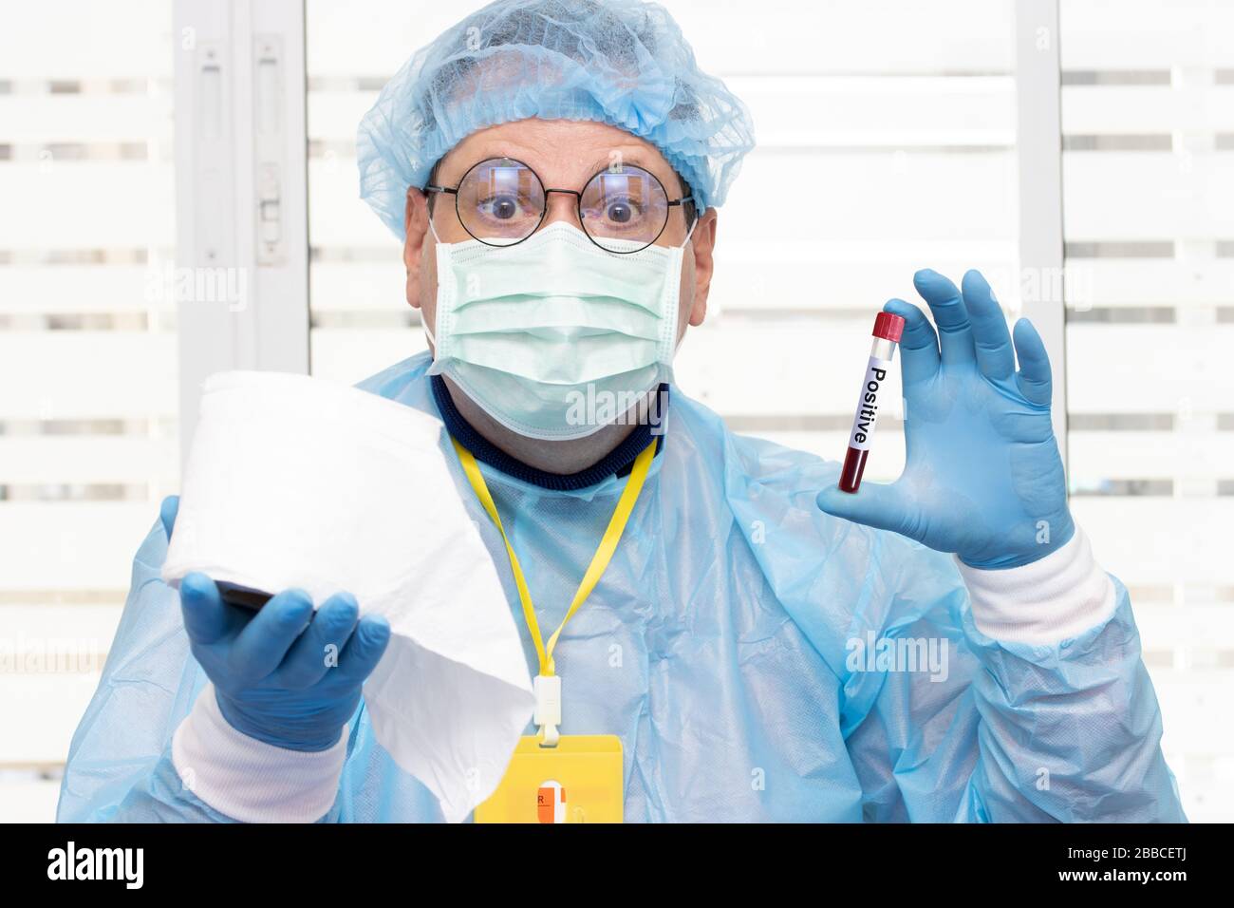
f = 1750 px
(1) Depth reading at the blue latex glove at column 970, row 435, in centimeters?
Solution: 95.5
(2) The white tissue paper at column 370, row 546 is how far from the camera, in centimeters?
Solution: 82.2
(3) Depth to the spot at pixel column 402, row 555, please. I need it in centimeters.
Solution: 82.8
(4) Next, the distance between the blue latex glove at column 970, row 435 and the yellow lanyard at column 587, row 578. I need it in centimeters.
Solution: 23.5
